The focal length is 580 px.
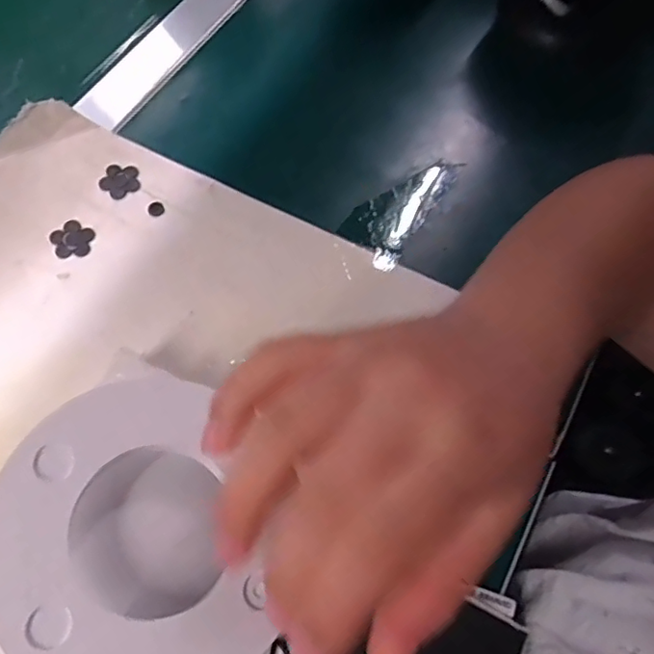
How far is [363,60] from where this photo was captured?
0.47 m

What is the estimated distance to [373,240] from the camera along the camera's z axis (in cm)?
38.1

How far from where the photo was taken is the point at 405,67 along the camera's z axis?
1.520 ft

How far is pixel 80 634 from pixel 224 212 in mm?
274

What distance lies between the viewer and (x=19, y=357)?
33.2cm

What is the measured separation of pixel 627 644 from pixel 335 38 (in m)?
0.46

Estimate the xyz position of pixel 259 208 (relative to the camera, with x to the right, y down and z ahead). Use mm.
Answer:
(-45, -78, 381)

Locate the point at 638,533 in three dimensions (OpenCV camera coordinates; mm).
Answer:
(147, 98, 280)

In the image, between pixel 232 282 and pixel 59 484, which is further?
pixel 232 282

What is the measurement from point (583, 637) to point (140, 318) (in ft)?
0.91

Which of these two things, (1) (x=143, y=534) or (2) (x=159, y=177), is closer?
(1) (x=143, y=534)

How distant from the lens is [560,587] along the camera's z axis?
284mm

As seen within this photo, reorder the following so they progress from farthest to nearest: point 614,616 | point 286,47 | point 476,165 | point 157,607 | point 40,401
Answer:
point 286,47 → point 476,165 → point 40,401 → point 614,616 → point 157,607

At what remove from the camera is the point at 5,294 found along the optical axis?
0.35 meters

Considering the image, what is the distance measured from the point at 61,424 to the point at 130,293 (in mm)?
185

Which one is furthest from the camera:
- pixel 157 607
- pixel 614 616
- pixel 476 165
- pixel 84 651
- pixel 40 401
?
pixel 476 165

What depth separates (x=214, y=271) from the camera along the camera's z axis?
1.180 ft

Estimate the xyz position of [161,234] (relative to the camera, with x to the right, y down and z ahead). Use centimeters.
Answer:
(-10.6, -5.9, 36.8)

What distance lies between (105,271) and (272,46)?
0.800ft

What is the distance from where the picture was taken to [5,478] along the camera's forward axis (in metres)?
0.16

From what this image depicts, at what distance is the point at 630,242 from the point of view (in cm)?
29.7

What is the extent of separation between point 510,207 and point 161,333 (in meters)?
0.24
